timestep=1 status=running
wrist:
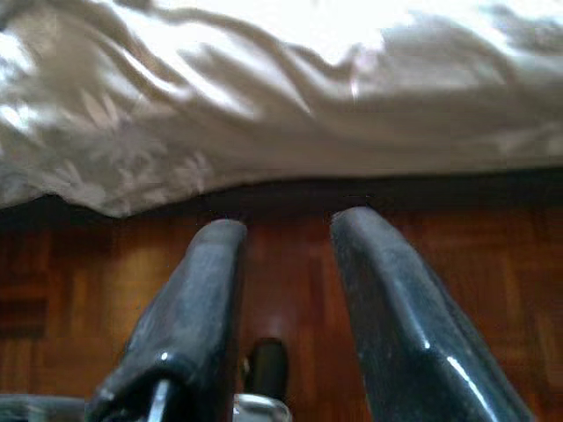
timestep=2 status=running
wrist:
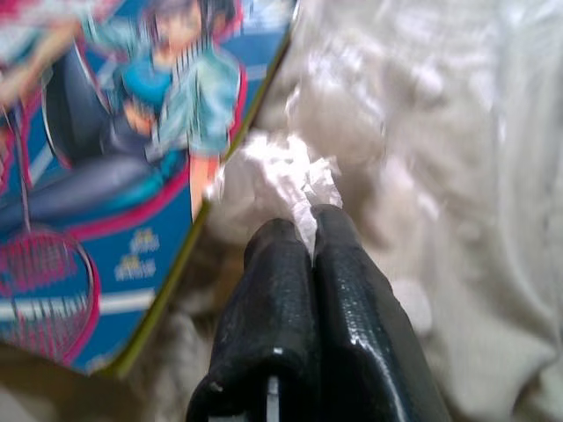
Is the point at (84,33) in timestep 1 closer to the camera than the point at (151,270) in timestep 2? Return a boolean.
False
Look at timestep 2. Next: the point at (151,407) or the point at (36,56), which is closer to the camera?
point at (151,407)
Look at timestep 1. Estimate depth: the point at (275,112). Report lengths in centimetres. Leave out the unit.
32.1
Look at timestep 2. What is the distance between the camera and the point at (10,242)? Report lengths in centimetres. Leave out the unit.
13.1
